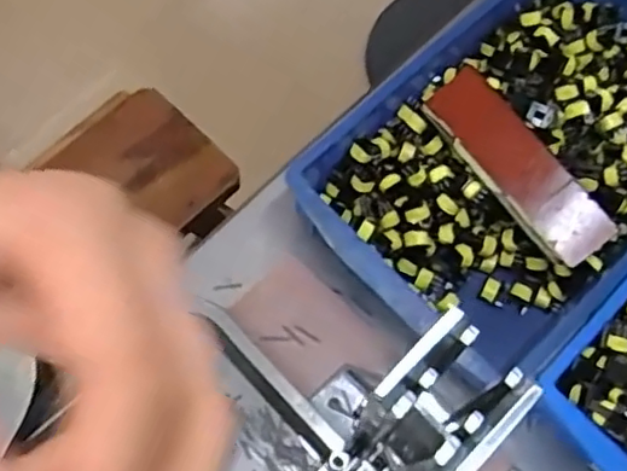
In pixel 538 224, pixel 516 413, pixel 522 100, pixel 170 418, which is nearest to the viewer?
pixel 170 418

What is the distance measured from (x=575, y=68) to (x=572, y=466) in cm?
33.5

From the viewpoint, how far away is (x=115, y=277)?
0.534 ft

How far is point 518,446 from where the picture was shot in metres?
0.581

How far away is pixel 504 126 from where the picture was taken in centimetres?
59.0

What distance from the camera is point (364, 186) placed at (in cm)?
60.2

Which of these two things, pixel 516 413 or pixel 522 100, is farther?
pixel 522 100

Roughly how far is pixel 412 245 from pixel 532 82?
0.580 ft

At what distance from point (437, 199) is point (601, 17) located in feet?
0.769

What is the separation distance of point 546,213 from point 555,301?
0.081m

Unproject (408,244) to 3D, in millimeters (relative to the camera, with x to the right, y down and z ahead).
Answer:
(78, 7, 598)

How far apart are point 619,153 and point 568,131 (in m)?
0.045

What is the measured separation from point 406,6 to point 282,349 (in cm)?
131.1

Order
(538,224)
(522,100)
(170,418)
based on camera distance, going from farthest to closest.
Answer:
(522,100), (538,224), (170,418)

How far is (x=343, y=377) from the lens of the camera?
0.591 meters

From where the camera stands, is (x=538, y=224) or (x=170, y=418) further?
(x=538, y=224)

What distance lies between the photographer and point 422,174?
0.602 metres

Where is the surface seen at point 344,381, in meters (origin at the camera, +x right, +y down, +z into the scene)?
(0.026, 0.116, 0.591)

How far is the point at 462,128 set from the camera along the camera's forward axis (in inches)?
23.65

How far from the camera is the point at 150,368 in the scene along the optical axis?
156mm

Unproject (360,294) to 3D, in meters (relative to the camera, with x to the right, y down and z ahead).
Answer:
(0.041, 0.050, 0.630)

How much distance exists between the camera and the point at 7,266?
16.7cm

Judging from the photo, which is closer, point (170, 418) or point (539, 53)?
point (170, 418)
